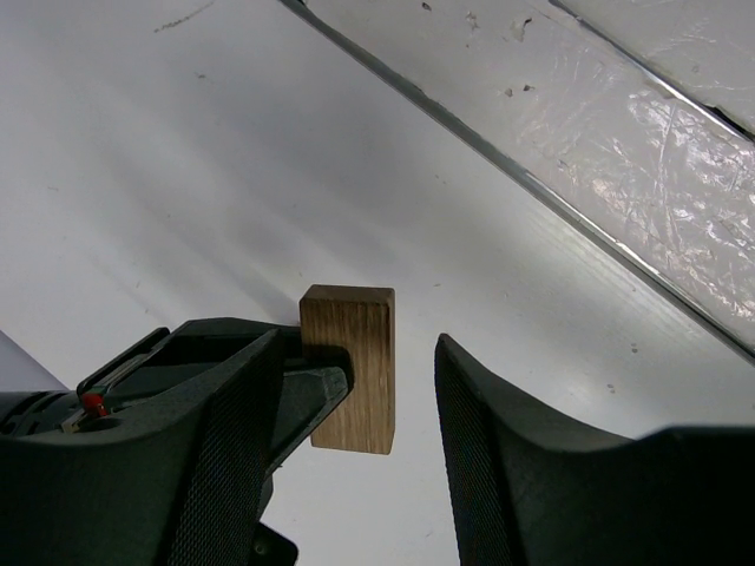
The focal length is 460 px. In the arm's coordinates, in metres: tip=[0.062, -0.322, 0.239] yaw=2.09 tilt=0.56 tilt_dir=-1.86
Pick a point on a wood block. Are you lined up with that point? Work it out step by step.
Wood block: pixel (349, 318)
Spot straight below the gripper: (366, 330)
Gap right in the picture ≈ -0.006 m
Gap up in the picture ≈ 0.003 m
Picture right, in the arm's axes = (cos(yaw), sin(yaw)) = (cos(2.09), sin(2.09)) = (-0.496, 0.868)
Picture up, in the arm's axes = (-sin(yaw), cos(yaw)) = (-0.868, -0.496)
Move = gap right × picture right + gap up × picture up = -0.006 × (-0.496, 0.868) + 0.003 × (-0.868, -0.496) = (0.000, -0.007) m
Target = tip + move = (0.062, -0.322) + (0.000, -0.007) = (0.062, -0.329) m
Distance to move = √(0.000² + (-0.007)²) = 0.007 m
Lined up (within 0.02 m)? 0.007 < 0.02, so yes
